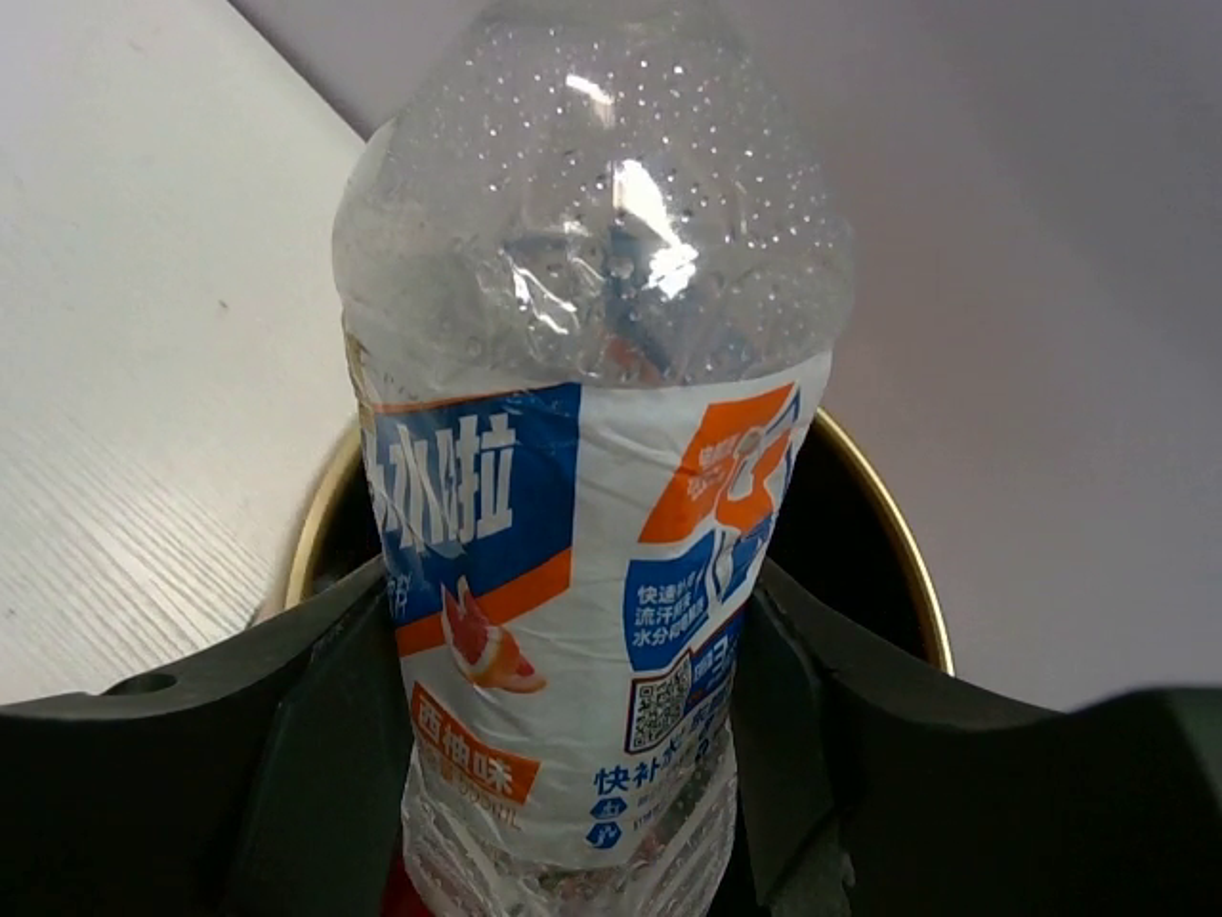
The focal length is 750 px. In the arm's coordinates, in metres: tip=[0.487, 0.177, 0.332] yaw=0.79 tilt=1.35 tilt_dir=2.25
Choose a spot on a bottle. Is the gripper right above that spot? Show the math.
Bottle: pixel (592, 383)
Going straight down, the gripper lands at: (579, 553)
Error right in the image: about -0.027 m
Error up in the image: about -0.003 m
Image right, in the arm's axes = (cos(yaw), sin(yaw)) = (cos(0.79), sin(0.79)) = (0.704, 0.710)
Image up, in the arm's axes = (-sin(yaw), cos(yaw)) = (-0.710, 0.704)
Move = error right * image right + error up * image up = -0.027 * (0.704, 0.710) + (-0.003) * (-0.710, 0.704) = (-0.017, -0.021) m
Target = tip + move = (0.487, 0.177) + (-0.017, -0.021) = (0.470, 0.156) m
Distance to move = sqrt((-0.017)^2 + (-0.021)^2) = 0.027 m
Lined up (within 0.02 m)? 0.027 >= 0.02, so no
